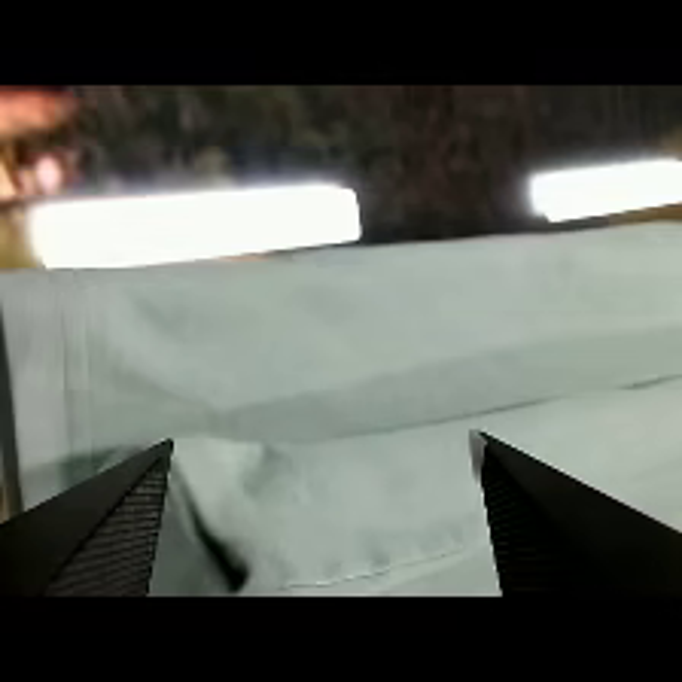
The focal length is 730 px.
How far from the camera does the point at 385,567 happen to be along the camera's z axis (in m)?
0.30

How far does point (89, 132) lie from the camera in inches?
9.57

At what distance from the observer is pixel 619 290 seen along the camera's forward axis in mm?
375

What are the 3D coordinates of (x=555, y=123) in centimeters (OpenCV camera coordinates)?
(11.5, -11.1, 35.4)

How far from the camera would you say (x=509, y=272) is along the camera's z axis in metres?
0.34

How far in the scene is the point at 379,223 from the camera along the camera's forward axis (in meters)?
0.30

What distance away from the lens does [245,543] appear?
27.2 cm

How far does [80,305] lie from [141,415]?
0.140 ft

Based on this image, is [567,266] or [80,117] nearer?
[80,117]

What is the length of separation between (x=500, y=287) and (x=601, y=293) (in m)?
0.07

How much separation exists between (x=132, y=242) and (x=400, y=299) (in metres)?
0.12

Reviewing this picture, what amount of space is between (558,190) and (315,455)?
18.1 cm

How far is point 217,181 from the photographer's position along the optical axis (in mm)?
266

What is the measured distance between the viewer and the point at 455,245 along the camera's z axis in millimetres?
323

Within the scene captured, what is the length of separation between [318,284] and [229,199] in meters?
0.05

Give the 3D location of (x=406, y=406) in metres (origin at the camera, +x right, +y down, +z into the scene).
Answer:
(0.038, 0.023, 0.311)

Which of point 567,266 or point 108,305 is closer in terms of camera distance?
point 108,305

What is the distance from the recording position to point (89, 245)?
24.3cm

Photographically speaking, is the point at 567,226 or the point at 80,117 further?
the point at 567,226

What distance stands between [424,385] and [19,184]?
17.7 cm

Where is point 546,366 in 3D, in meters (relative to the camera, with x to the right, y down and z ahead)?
(0.110, 0.007, 0.352)
